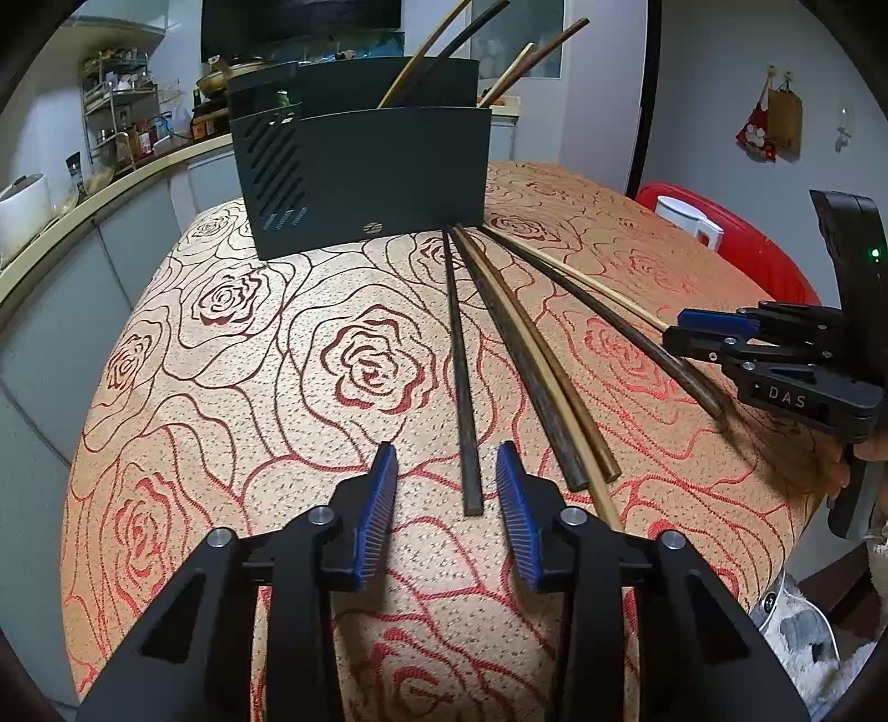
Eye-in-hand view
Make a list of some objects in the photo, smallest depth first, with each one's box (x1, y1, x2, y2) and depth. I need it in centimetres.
1. brown wooden chopstick: [490, 264, 622, 484], 12.3 cm
2. brown wooden chopstick: [442, 229, 484, 517], 12.5 cm
3. brown wooden chopstick: [451, 227, 623, 531], 12.7 cm
4. black chopstick: [447, 228, 589, 492], 12.8 cm
5. light wooden chopstick: [483, 224, 669, 333], 20.8 cm
6. white mug: [655, 195, 724, 252], 56.5 cm

